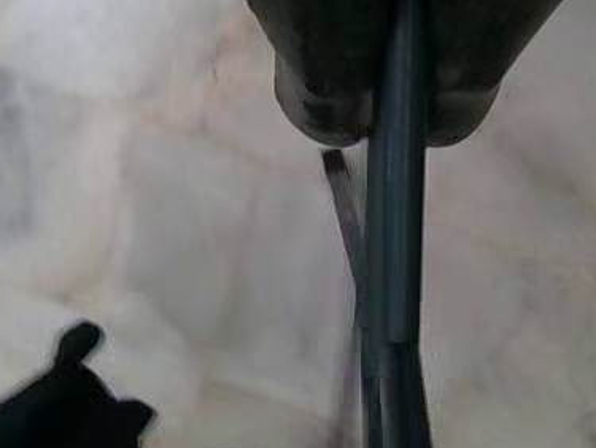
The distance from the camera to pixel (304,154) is 26.3 in.
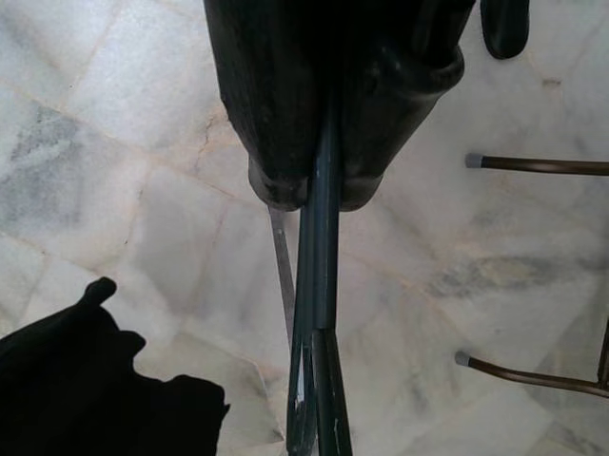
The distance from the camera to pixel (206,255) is 26.5 in.
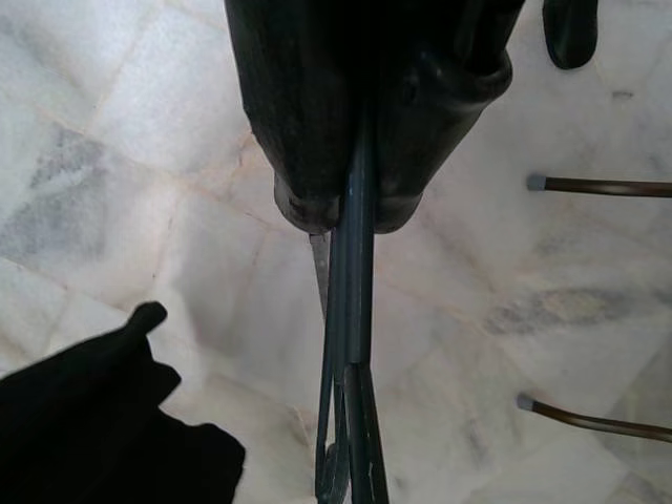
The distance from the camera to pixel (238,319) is 27.3 in.
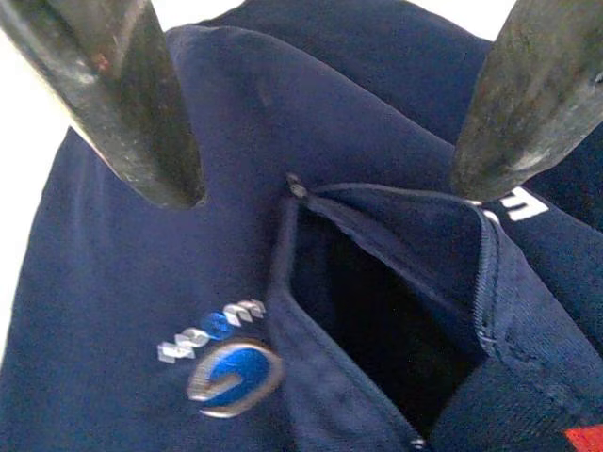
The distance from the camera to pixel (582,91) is 2.4 in.
